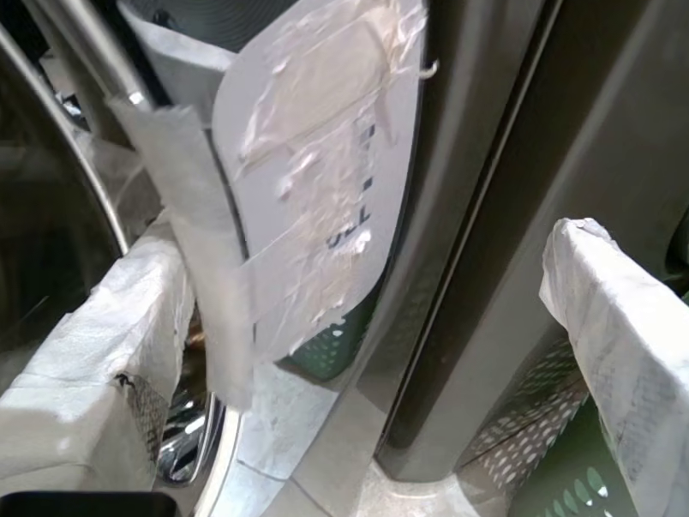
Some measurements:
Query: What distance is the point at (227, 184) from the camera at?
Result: 11.1cm.
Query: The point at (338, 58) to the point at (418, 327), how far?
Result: 24.8cm.
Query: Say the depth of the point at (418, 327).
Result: 35.0cm.
